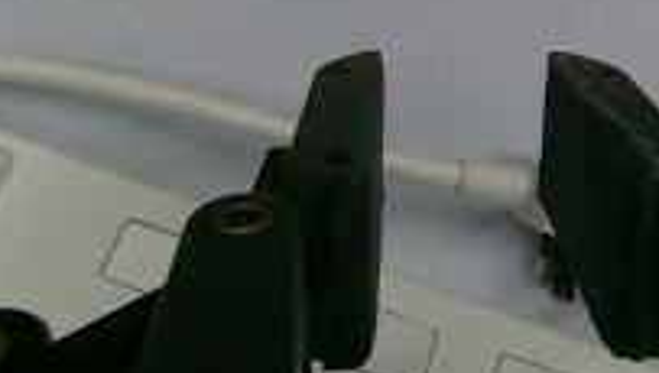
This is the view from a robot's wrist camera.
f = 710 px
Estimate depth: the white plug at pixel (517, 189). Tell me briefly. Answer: The white plug at pixel (517, 189) is at a depth of 172 mm.
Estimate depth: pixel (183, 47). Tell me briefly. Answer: Pixel (183, 47) is at a depth of 207 mm.
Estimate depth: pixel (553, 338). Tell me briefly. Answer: Pixel (553, 338) is at a depth of 160 mm.
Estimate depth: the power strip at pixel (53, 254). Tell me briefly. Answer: The power strip at pixel (53, 254) is at a depth of 162 mm.
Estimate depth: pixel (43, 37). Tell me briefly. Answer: Pixel (43, 37) is at a depth of 206 mm.
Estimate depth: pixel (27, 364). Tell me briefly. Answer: Pixel (27, 364) is at a depth of 65 mm.
